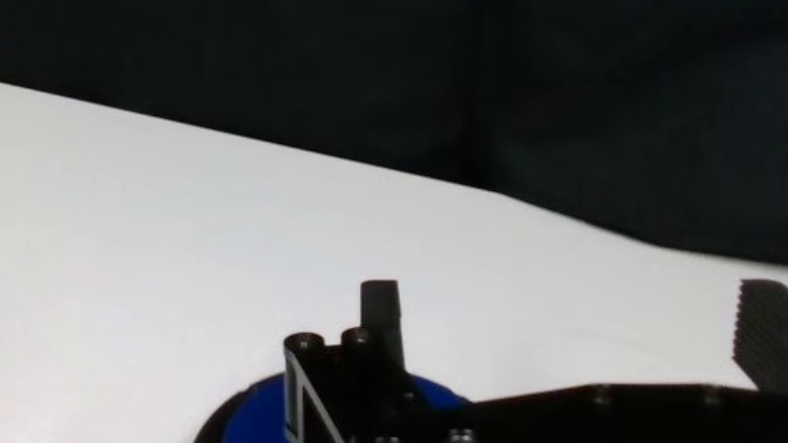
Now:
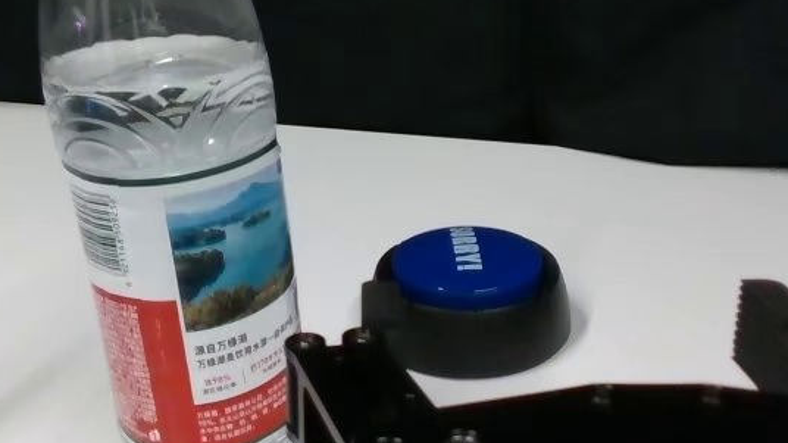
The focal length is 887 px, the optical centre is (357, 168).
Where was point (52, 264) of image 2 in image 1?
out of view
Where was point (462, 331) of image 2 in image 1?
out of view
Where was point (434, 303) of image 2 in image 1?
out of view
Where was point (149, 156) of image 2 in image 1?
out of view
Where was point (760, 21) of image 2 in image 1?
out of view
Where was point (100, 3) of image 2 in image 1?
out of view
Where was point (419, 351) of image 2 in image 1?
out of view
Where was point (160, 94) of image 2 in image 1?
out of view
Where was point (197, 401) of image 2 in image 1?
out of view
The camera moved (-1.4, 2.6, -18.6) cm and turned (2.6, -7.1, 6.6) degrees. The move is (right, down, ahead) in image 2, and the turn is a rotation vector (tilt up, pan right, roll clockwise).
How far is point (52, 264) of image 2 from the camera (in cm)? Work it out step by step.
Match in image 1: out of view, so can't triangulate
Depth: about 48.0 cm
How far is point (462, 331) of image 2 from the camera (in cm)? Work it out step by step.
Match in image 1: out of view, so can't triangulate
Depth: about 34.8 cm
